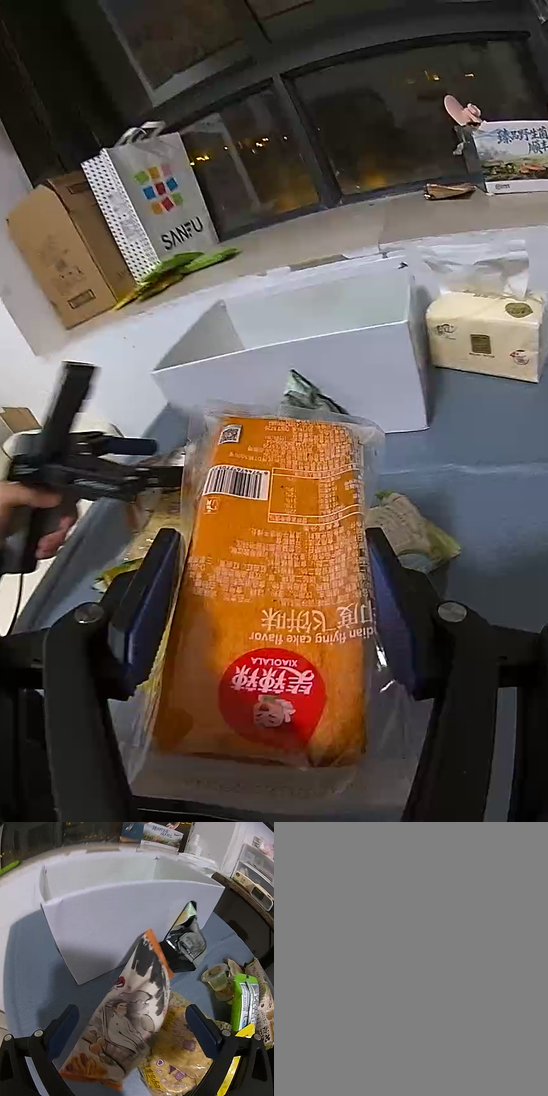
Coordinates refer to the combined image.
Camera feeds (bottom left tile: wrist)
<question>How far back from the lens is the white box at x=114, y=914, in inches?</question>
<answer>4.0 inches.</answer>
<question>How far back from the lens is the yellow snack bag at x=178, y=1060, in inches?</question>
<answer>3.4 inches.</answer>
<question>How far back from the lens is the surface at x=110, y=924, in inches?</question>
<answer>4.3 inches.</answer>
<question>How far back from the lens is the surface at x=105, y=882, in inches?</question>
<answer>10.2 inches.</answer>
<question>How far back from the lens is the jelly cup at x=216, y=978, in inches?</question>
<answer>6.6 inches.</answer>
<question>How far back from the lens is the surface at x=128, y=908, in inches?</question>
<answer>4.1 inches.</answer>
